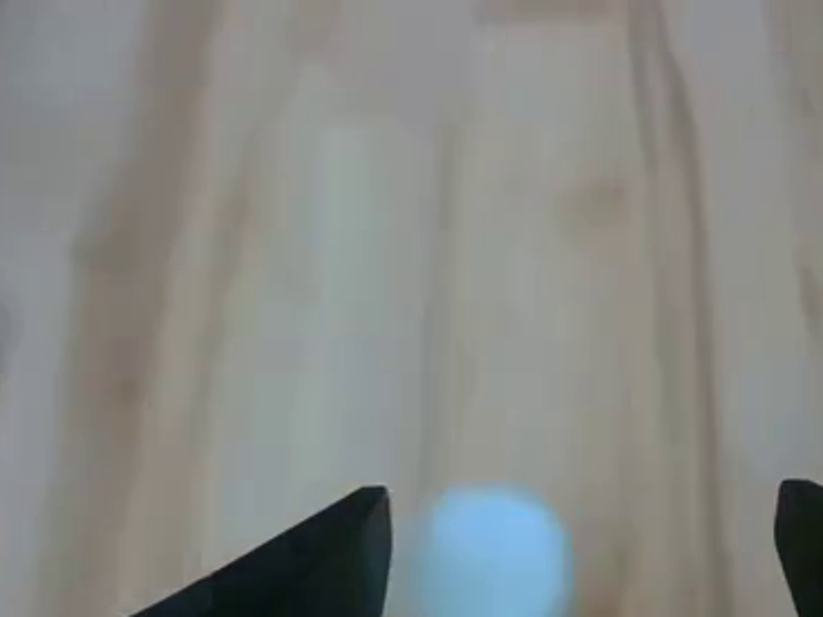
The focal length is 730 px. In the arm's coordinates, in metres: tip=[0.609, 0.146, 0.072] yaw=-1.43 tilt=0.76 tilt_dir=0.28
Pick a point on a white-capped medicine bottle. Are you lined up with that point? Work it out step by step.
White-capped medicine bottle: at (488, 573)
Where the gripper would land, going straight down: (594, 577)
Error right in the picture ≈ -0.014 m
Error up in the picture ≈ -0.007 m
Picture right, in the arm's axes = (cos(yaw), sin(yaw)) = (cos(-1.43), sin(-1.43)) = (0.140, -0.990)
Picture up, in the arm's axes = (-sin(yaw), cos(yaw)) = (0.990, 0.140)
Move = error right × picture right + error up × picture up = -0.014 × (0.140, -0.990) + (-0.007) × (0.990, 0.140) = (-0.009, 0.013) m
Goal = tip + move = (0.609, 0.146) + (-0.009, 0.013) = (0.600, 0.159) m
Distance to move = √((-0.009)² + 0.013²) = 0.016 m
Lined up (within 0.02 m)? 0.016 < 0.02, so yes
